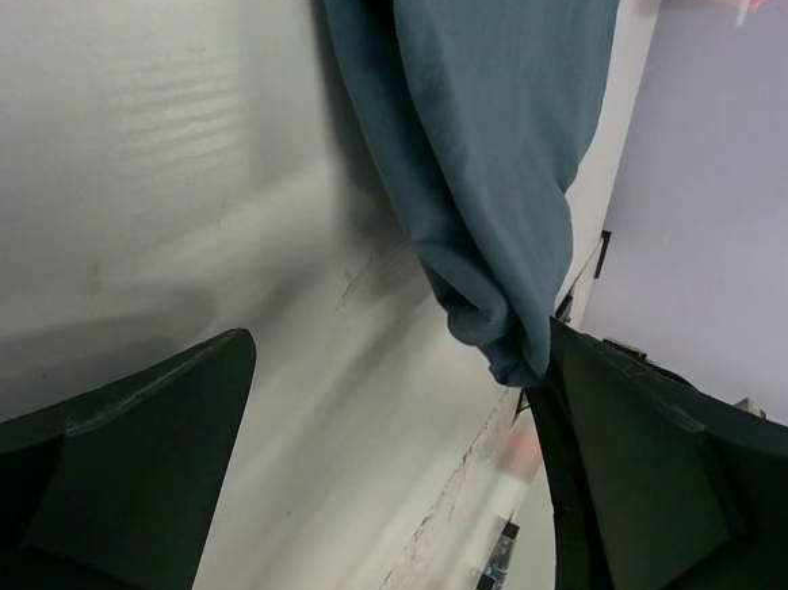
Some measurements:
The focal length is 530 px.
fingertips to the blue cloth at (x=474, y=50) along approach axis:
11 cm
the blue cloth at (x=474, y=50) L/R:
right
